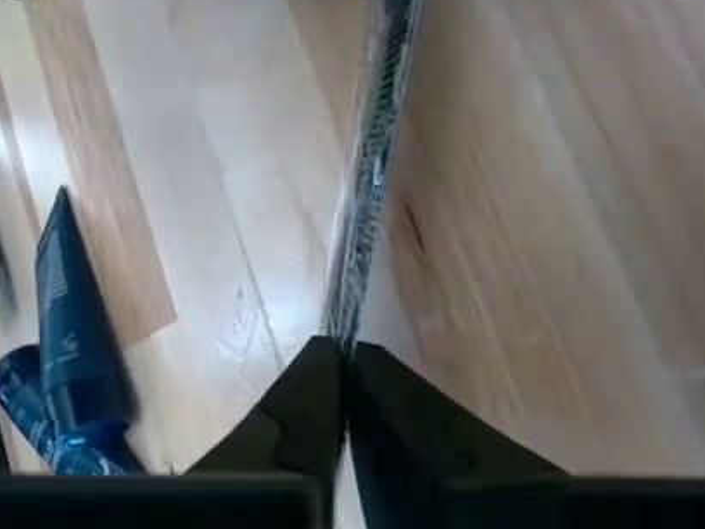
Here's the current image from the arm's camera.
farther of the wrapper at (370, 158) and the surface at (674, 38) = wrapper at (370, 158)
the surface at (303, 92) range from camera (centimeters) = 13.3
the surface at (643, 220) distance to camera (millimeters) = 92
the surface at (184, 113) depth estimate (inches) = 6.5
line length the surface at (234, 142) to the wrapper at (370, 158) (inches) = 2.0
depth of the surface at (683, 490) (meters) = 0.038
